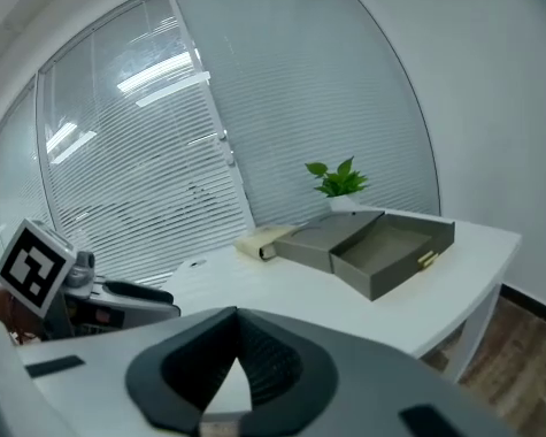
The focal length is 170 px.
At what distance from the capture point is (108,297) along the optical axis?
11.7 centimetres

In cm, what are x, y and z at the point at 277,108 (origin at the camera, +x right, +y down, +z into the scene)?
(2.9, -45.5, 66.2)

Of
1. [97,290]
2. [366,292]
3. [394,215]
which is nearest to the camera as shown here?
[97,290]

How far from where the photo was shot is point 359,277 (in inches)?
9.48

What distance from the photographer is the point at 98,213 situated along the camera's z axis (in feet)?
1.922

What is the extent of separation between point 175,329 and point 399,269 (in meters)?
0.281

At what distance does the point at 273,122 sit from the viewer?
0.667 m

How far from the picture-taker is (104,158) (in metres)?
0.560

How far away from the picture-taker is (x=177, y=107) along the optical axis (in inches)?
23.36

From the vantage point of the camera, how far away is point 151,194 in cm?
62.1

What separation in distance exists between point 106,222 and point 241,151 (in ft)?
2.358

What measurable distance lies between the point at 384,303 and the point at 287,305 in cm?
14.3

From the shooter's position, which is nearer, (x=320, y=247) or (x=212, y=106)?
(x=320, y=247)

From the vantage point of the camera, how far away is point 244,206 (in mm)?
677

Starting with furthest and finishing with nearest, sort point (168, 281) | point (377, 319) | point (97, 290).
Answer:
point (168, 281) > point (377, 319) > point (97, 290)

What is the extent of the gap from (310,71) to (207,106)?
0.489 m

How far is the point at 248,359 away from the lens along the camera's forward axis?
84mm

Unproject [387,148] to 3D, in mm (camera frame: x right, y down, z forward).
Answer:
(568, -337, 765)

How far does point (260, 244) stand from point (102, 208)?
774 mm

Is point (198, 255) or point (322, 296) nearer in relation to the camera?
point (322, 296)

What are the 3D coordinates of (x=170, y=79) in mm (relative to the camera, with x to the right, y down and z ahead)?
(-425, -621, 568)

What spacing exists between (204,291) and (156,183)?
0.517 meters

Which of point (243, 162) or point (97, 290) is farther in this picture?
point (243, 162)
